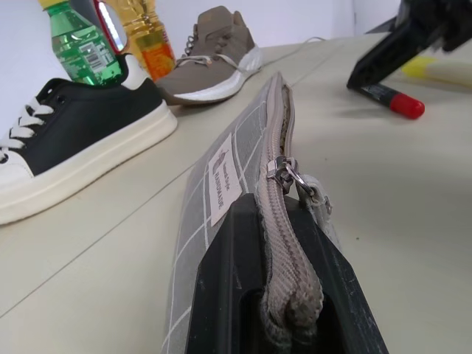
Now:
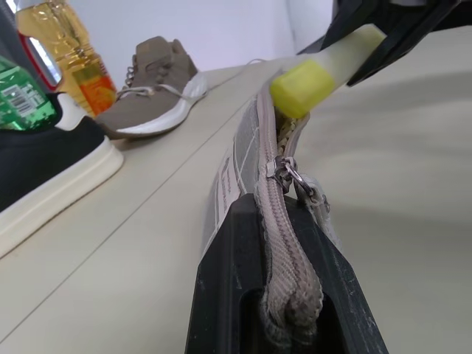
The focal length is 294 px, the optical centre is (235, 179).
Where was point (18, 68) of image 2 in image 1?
[94, 27]
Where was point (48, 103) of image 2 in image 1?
[116, 63]
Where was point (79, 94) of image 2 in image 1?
[141, 59]
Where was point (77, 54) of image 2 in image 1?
[143, 21]
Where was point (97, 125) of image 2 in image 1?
[157, 88]
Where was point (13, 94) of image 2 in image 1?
[89, 50]
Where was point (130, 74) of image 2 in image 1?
[189, 43]
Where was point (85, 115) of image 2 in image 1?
[148, 77]
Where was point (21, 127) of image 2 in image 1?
[93, 83]
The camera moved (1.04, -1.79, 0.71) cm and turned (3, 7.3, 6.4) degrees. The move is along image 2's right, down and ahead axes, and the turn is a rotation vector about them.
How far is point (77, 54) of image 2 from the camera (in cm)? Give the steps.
Same point in image 1: (143, 21)
Lens distortion: small
Corrected for the turn = (143, 21) rotated by (-3, -7.3, -6.4) degrees = (86, 46)
Parallax in x = 86 - 77 = 9 px, too small to triangulate
Depth ≈ 46.0 cm
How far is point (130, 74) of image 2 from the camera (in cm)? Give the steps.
Same point in image 1: (189, 43)
Lens distortion: small
Corrected for the turn = (189, 43) rotated by (-3, -7.3, -6.4) degrees = (137, 65)
Parallax in y = 65 - 74 = -9 px, too small to triangulate
Depth ≈ 47.6 cm
